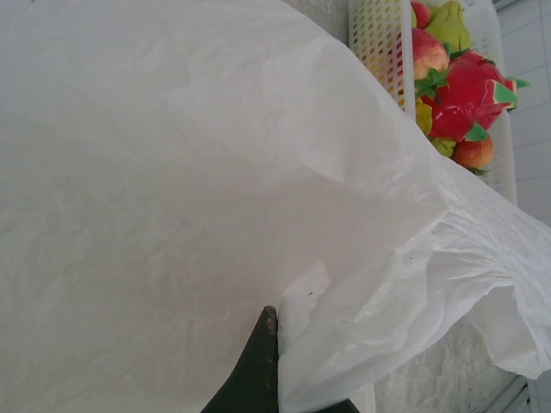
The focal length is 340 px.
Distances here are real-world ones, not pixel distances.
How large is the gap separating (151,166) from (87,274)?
8.8cm

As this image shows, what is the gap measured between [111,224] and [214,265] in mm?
82

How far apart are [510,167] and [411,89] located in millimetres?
249

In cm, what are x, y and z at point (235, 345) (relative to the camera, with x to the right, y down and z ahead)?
(-3.1, 10.8, 26.4)

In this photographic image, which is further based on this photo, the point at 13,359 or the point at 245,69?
the point at 245,69

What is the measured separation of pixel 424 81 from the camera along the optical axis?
0.32 m

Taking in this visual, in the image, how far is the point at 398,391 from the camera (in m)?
0.41

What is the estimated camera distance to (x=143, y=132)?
25.2 centimetres

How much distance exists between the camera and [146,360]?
9.13 inches

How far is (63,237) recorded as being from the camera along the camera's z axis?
0.714ft

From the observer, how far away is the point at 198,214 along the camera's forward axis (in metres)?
0.27

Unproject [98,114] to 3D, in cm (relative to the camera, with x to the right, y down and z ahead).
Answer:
(-12.5, -6.6, 23.9)

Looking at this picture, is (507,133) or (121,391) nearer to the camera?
(121,391)

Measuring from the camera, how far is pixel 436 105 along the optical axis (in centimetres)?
35.4

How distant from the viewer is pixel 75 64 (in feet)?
0.77

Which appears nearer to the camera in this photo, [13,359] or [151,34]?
[13,359]

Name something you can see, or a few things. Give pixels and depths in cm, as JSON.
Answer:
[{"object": "dragon fruit", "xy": [465, 94], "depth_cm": 34.6}, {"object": "peach-coloured fruit", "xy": [473, 153], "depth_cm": 43.5}, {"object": "bag", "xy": [172, 198], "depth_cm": 25.9}]

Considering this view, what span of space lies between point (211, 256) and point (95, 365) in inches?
4.11
